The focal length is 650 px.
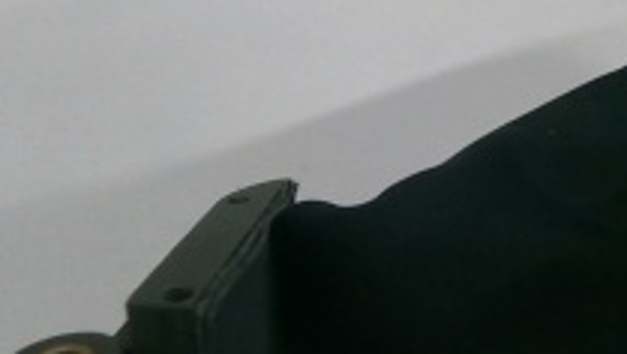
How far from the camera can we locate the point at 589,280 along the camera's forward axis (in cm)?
10.3

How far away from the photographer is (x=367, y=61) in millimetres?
186

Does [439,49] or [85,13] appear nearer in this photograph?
[85,13]

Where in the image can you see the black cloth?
[577,154]

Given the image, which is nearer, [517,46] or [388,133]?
[388,133]

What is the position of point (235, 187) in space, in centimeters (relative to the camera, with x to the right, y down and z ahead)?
(-1.7, 0.2, 15.6)

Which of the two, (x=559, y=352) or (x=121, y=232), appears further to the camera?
(x=121, y=232)

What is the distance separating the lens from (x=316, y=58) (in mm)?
182

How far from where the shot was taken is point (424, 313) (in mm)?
94

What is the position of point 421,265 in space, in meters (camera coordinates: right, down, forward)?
(0.017, 0.014, 0.103)

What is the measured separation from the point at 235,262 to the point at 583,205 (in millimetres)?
77

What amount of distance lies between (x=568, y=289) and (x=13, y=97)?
12.5cm

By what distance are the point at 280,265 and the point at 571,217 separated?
59 millimetres

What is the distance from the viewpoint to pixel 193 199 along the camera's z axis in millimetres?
152

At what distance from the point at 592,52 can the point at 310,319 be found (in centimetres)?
16.3

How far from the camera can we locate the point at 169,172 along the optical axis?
0.15 metres

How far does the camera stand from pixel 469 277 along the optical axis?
0.10 m

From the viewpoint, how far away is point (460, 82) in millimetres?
191
